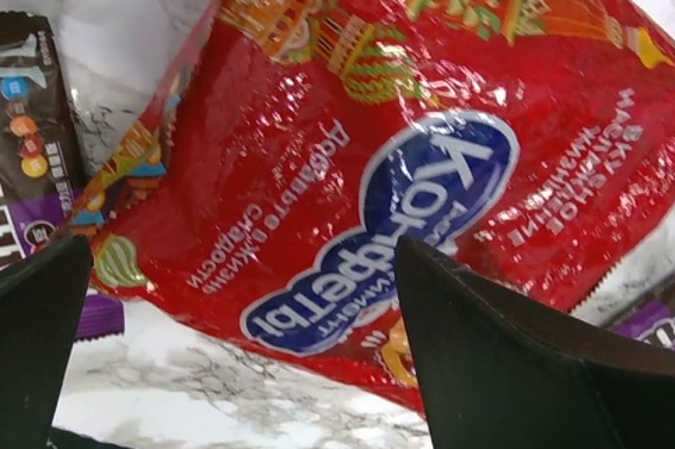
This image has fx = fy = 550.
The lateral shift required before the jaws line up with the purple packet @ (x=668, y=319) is 0.224 meters to the right.
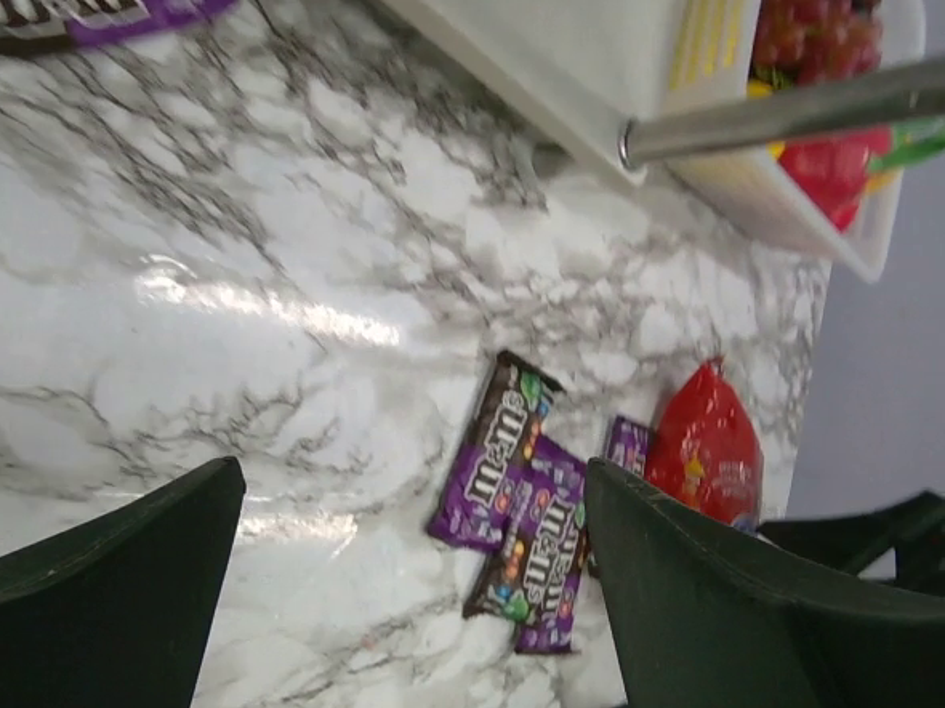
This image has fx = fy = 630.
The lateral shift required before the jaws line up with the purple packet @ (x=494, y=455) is 0.042 meters to the right.
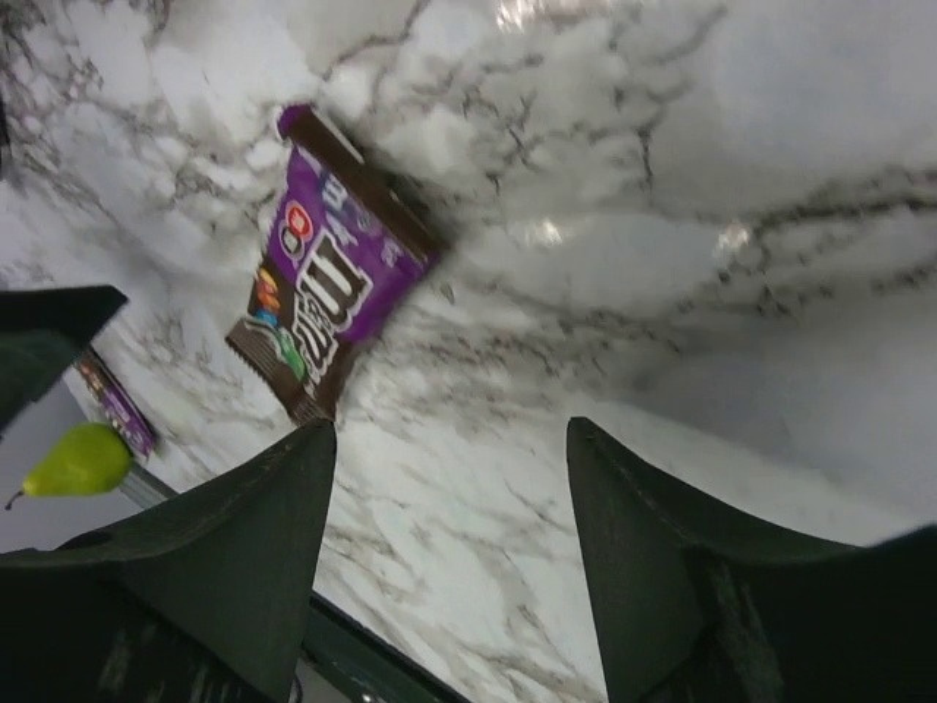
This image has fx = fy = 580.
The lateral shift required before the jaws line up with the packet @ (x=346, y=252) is 0.032 meters to the left.
